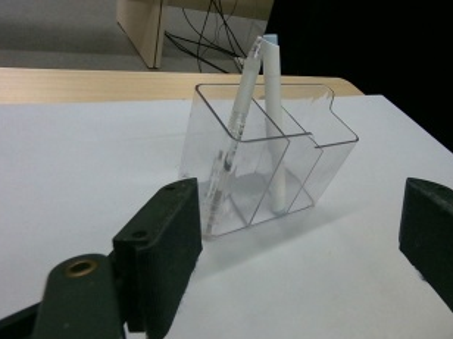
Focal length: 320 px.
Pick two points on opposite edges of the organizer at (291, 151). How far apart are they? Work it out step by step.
Physical size ≈ 14.3 cm
Edges: (179, 169), (340, 119)
Size in the image = √((340 - 179)² + (169 - 119)²) = 169 px
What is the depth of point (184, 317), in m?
0.20
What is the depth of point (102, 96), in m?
0.36
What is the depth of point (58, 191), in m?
0.23
